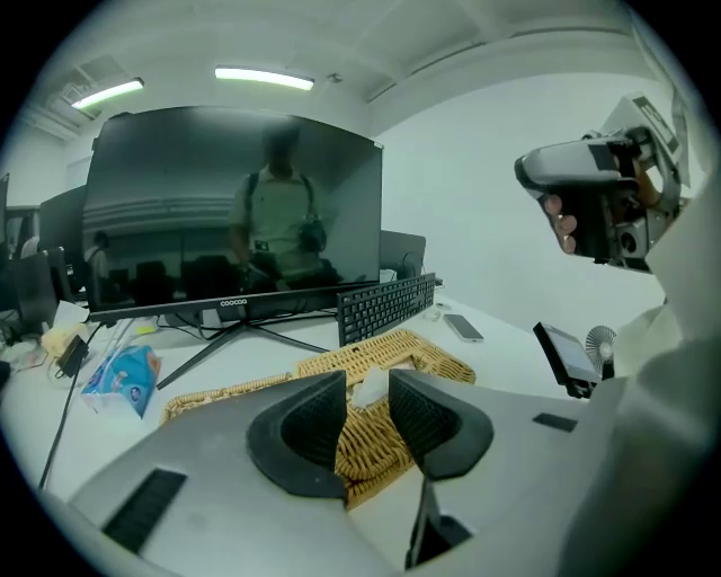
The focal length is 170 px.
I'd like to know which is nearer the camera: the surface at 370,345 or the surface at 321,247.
The surface at 370,345.
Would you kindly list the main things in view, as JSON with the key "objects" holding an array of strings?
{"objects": ["monitor", "keyboard", "wicker basket", "white item between the gripper jaws", "blue plastic tissue pack", "smartphone", "small fan", "black cable", "ceiling lights", "hand holding a grey and black device", "gripper jaws"]}
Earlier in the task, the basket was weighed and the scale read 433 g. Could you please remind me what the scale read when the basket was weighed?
433 g.
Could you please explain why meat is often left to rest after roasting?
Resting lets the juices settle back through the meat, so less is lost when it is carved.
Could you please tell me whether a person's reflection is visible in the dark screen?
Yes, it is.
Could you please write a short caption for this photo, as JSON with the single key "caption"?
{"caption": "A gripper reaching over a wicker basket on a white desk with a monitor and keyboard"}
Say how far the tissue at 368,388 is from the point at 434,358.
About 95 mm.
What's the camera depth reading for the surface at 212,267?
About 220 mm.
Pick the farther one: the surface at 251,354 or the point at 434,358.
The surface at 251,354.
